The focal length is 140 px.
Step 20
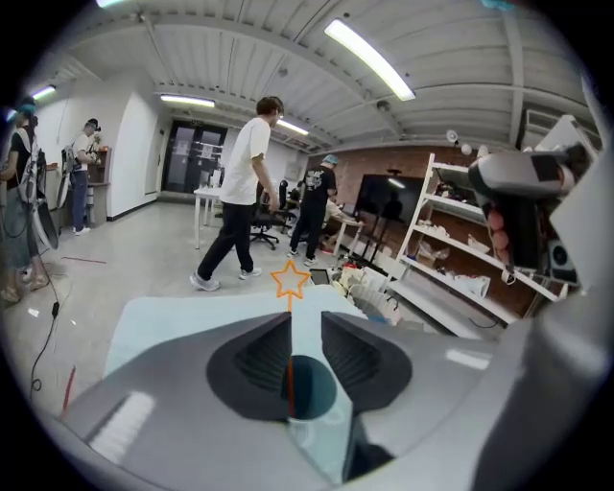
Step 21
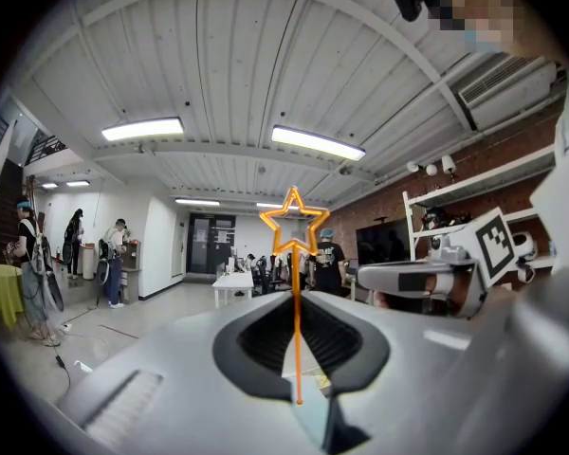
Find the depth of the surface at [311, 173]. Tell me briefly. The depth of the surface at [311, 173] is 2.87 meters.
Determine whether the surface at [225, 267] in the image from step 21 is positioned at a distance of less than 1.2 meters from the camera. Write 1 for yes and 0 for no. 0
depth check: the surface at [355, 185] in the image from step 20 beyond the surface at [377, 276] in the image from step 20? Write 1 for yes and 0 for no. 1
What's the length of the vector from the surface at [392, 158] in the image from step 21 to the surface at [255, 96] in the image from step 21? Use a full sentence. From the surface at [392, 158] in the image from step 21 to the surface at [255, 96] in the image from step 21 it is 2.44 meters.
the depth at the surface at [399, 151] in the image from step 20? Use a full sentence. The surface at [399, 151] in the image from step 20 sits 2.29 meters from the camera.
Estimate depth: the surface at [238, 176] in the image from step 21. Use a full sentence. The surface at [238, 176] in the image from step 21 sits 3.03 meters from the camera.
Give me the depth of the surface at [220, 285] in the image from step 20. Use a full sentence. The distance between the camera and the surface at [220, 285] in the image from step 20 comes out to 1.24 meters.
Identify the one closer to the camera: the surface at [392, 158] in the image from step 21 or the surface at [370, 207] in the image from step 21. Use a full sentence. When the surface at [392, 158] in the image from step 21 and the surface at [370, 207] in the image from step 21 are compared by distance to the camera, the closer is the surface at [392, 158] in the image from step 21.
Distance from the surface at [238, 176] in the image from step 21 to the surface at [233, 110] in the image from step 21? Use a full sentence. In the real scene, the surface at [233, 110] in the image from step 21 and the surface at [238, 176] in the image from step 21 are separated by 1.72 meters, point to point.
